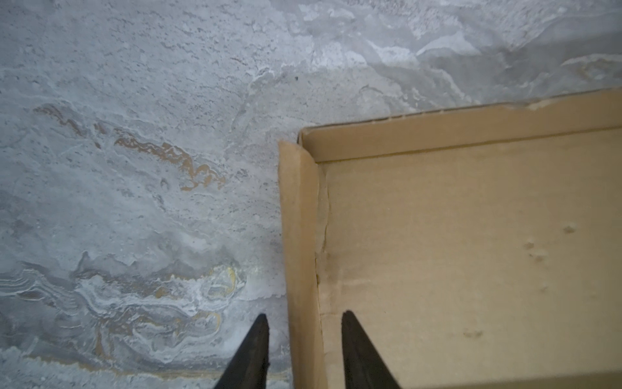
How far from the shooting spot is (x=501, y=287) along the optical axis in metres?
0.130

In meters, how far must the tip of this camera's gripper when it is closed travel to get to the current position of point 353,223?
0.061

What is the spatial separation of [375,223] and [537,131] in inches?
4.22

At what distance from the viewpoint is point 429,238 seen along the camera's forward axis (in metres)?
0.130

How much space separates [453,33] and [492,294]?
0.148m

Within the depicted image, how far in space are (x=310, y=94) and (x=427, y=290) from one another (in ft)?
0.428

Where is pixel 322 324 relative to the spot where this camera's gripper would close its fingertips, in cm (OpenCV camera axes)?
(1.2, 1.9, 3.7)

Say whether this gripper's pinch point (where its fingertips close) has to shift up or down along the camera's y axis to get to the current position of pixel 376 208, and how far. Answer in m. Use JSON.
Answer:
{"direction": "up", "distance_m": 0.046}

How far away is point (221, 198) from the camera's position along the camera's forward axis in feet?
0.435

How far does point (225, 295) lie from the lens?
133 millimetres

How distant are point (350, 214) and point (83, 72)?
0.182 meters

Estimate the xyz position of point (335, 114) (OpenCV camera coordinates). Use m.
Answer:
(0.019, -0.048, 0.131)

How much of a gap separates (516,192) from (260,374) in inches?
6.44

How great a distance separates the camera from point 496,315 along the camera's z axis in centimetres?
13.0

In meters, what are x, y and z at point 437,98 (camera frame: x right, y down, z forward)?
(0.079, -0.057, 0.130)

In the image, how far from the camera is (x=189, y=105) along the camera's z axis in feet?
0.436

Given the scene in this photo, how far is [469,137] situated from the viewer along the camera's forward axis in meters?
0.125

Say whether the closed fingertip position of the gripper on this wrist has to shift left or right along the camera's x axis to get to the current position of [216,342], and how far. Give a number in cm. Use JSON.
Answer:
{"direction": "left", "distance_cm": 5.3}

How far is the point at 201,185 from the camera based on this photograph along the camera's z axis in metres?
0.133

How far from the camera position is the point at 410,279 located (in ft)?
0.429

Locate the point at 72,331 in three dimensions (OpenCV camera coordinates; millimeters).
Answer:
(-144, 76, 135)

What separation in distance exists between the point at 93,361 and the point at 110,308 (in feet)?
0.109
